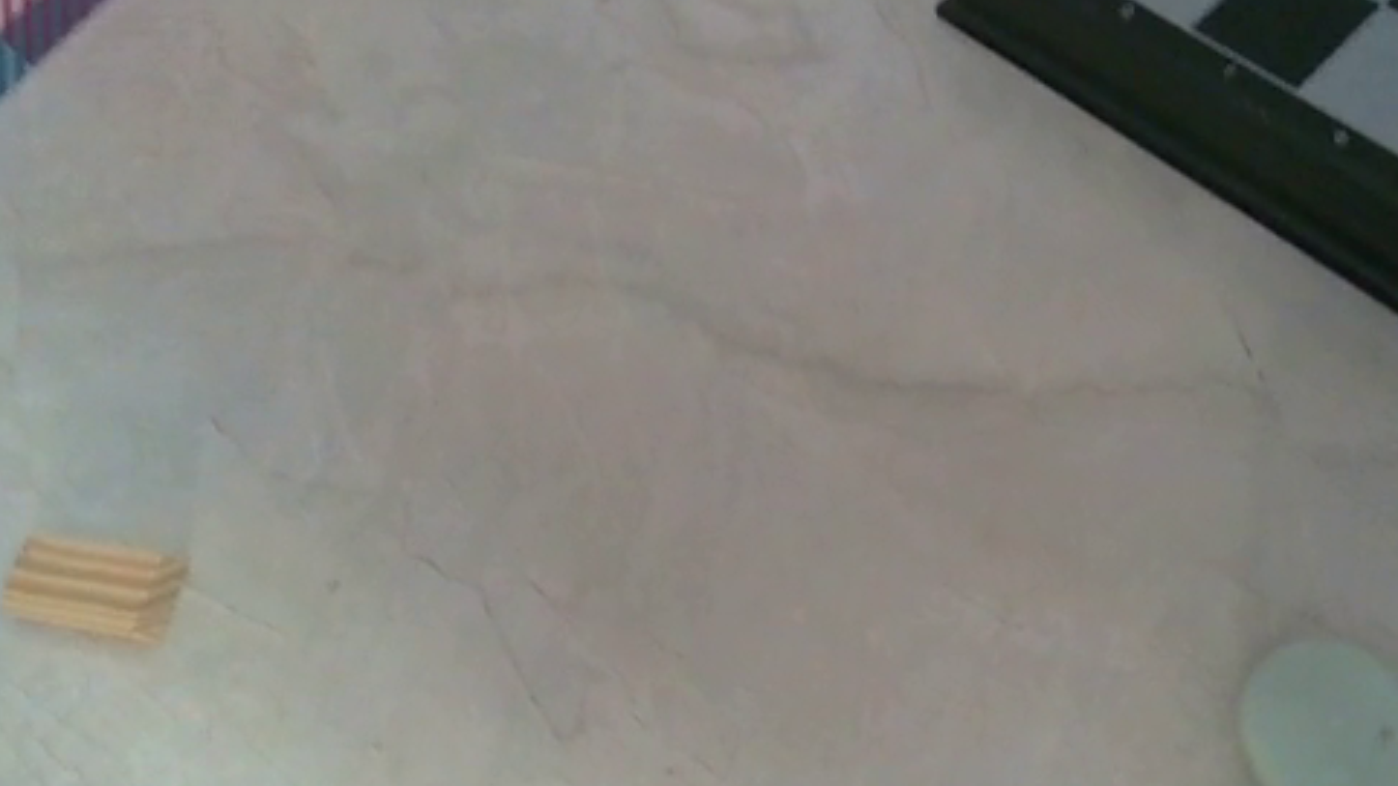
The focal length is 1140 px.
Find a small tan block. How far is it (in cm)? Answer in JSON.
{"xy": [85, 587], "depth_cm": 39.7}
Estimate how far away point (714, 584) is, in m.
0.362
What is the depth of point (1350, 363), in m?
0.346
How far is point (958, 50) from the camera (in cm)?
42.0
